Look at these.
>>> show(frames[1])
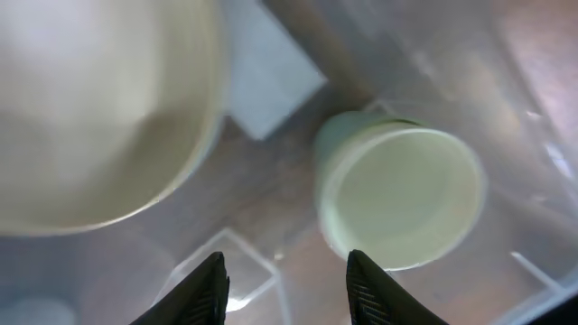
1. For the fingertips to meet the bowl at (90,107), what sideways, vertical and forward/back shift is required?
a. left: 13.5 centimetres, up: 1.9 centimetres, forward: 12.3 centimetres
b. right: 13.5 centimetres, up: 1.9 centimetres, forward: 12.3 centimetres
a
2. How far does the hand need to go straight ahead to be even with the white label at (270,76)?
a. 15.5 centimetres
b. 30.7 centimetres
a
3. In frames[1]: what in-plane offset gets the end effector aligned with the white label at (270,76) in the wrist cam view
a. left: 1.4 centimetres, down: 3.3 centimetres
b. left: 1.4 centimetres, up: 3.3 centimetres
b
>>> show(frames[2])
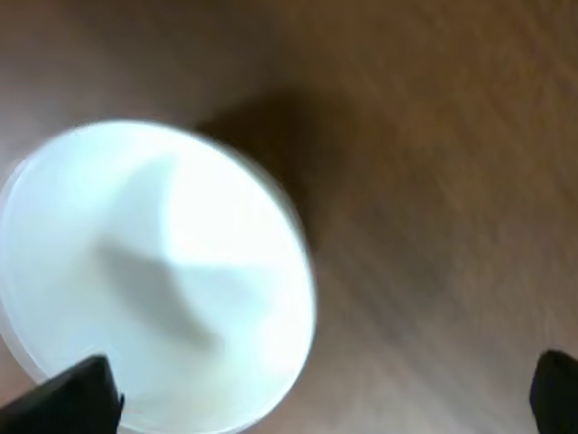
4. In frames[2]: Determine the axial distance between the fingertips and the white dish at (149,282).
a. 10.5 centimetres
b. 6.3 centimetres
a
